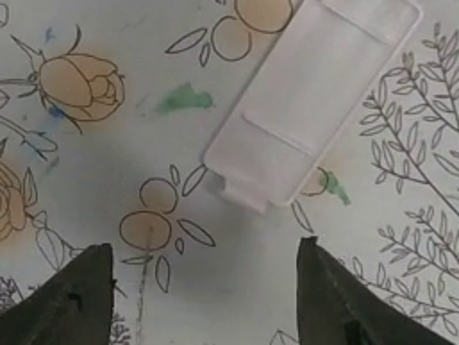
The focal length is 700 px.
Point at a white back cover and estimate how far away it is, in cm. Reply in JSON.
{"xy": [309, 83], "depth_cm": 15.7}
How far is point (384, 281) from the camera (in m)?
0.180
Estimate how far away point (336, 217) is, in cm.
17.2
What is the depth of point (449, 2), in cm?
15.1
